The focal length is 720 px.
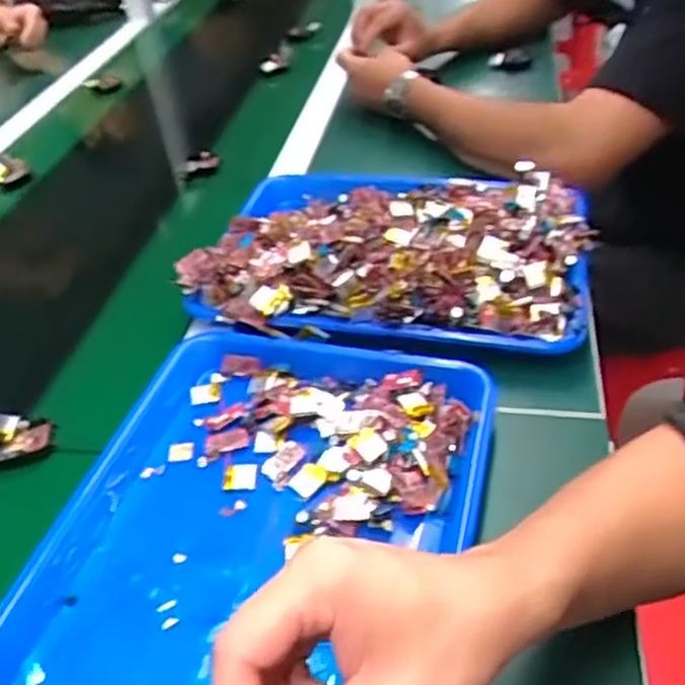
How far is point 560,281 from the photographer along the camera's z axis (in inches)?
22.68

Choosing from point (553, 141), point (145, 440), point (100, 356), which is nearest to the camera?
point (145, 440)

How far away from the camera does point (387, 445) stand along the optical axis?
1.573 feet

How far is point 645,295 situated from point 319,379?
0.540 m

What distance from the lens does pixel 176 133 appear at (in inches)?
54.68

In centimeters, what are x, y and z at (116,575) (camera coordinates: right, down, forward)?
(-13.7, 14.1, 43.5)

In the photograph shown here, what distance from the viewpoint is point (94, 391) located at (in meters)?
1.890

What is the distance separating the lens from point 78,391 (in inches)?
73.80

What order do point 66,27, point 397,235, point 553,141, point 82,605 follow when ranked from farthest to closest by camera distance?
1. point 66,27
2. point 553,141
3. point 397,235
4. point 82,605

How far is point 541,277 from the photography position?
22.83 inches

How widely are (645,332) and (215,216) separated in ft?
2.890

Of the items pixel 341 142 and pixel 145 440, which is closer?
pixel 145 440

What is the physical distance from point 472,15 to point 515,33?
127mm

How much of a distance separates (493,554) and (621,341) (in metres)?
0.718

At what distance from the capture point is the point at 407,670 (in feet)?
0.824

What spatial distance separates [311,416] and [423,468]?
0.091 metres

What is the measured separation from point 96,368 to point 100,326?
5.37 inches

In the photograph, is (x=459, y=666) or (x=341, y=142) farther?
(x=341, y=142)

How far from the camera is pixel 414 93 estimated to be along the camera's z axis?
2.736 ft

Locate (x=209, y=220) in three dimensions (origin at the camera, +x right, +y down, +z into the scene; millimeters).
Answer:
(-277, -254, 1489)

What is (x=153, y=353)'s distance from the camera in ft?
6.104

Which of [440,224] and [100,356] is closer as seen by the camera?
[440,224]

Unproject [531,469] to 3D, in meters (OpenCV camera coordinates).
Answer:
(0.137, 0.092, 0.521)
